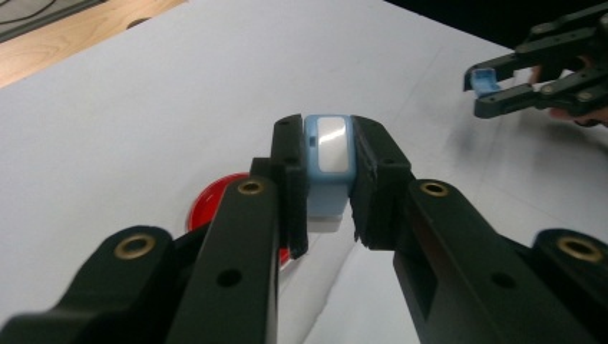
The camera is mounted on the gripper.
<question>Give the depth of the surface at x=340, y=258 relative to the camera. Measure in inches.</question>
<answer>About 8.4 in.</answer>
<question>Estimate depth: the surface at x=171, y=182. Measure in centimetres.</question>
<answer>I'd say 23.3 cm.</answer>
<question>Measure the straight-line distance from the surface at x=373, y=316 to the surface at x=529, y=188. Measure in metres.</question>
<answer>I get 0.192 m.</answer>
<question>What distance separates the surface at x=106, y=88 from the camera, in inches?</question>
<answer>It's about 11.3 in away.</answer>
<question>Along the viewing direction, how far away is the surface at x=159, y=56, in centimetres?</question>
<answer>32.6 cm from the camera.</answer>
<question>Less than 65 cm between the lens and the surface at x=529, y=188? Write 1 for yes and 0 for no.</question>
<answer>1</answer>
